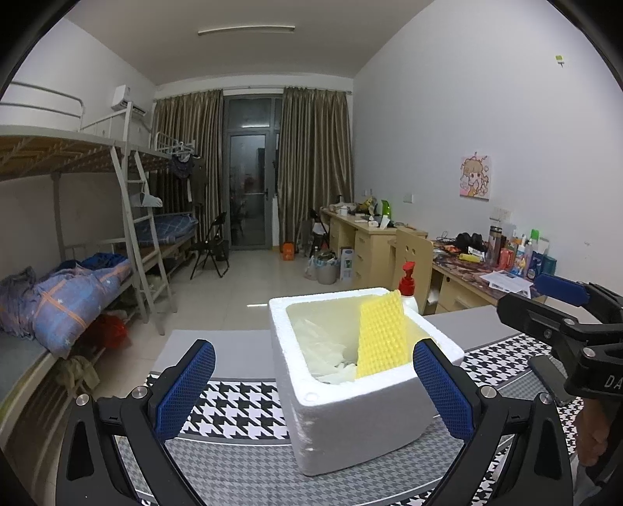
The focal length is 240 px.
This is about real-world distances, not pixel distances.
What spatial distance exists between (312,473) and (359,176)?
145.06 inches

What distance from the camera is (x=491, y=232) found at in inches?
40.93

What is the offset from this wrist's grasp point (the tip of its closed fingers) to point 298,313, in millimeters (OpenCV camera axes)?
(-19, 20, 176)

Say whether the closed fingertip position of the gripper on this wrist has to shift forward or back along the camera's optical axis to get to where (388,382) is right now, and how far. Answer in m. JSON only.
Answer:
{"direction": "forward", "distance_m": 0.043}

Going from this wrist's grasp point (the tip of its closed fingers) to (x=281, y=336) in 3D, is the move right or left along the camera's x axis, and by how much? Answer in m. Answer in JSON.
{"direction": "left", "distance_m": 0.032}

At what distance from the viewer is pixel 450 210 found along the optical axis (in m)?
1.617

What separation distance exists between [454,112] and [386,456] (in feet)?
6.837

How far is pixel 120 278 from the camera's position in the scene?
1.299m

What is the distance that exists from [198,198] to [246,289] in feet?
5.536

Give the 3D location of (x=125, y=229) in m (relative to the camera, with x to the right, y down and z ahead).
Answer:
(-1.461, -0.326, 1.419)

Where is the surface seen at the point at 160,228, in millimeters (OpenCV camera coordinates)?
(-2073, -586, 2744)

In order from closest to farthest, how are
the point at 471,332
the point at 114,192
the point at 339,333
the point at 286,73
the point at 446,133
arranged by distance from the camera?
the point at 339,333
the point at 471,332
the point at 446,133
the point at 114,192
the point at 286,73

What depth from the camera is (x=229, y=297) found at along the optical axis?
230.3cm

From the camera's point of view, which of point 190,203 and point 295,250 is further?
point 295,250

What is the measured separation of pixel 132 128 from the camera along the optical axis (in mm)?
2275

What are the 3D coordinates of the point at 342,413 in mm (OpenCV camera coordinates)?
(23, 112, 165)

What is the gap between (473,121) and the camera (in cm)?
115.9

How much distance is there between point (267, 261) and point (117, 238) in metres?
2.221

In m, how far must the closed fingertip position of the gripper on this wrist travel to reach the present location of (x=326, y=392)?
0.068

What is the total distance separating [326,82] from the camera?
3090mm

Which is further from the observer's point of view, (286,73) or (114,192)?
(286,73)

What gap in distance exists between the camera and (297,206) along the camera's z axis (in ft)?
12.074

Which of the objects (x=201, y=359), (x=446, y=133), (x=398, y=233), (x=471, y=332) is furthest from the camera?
(x=446, y=133)

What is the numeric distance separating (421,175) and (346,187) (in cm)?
190.2

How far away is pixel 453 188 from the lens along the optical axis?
154.7 centimetres

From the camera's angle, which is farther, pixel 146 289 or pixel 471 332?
pixel 146 289

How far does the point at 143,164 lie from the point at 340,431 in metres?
3.147
